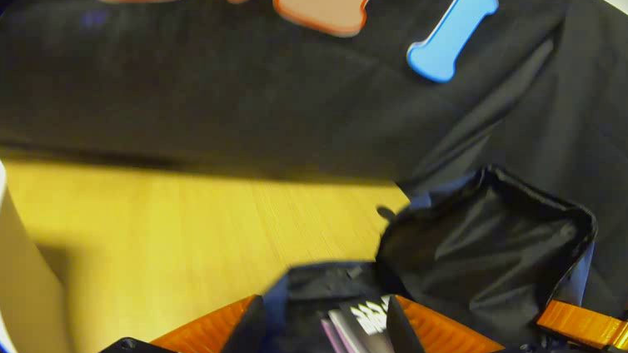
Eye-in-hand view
nearer the camera, point (161, 186) or point (168, 121):
point (168, 121)
point (204, 110) distance from lens (metres):
0.334
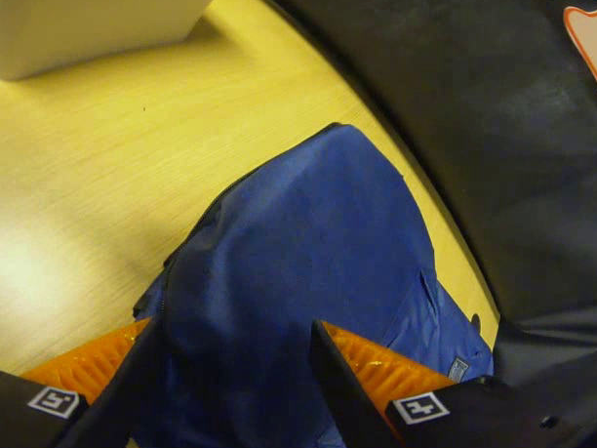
nearer the camera, the black cloth wall at (503, 160) or point (56, 204):
point (56, 204)
point (378, 85) distance from lens (metres):
0.422
